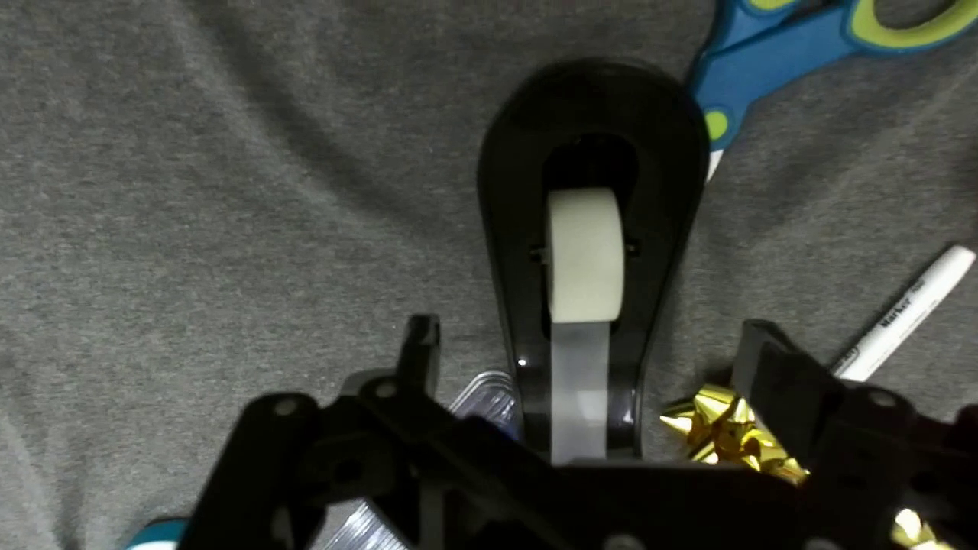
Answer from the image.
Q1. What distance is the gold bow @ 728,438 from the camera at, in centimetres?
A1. ~24.0 cm

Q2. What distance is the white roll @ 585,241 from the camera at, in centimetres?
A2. ~15.9 cm

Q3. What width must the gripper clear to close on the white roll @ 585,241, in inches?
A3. ~0.8 in

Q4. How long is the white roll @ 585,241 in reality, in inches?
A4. ~1.6 in

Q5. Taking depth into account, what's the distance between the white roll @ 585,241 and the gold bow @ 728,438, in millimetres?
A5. ~136 mm

